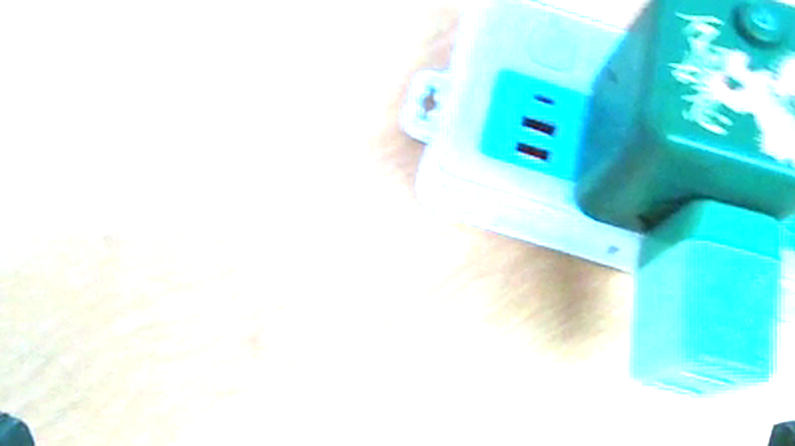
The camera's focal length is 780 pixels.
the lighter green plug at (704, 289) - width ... 4 centimeters
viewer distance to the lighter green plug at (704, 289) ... 20 centimeters
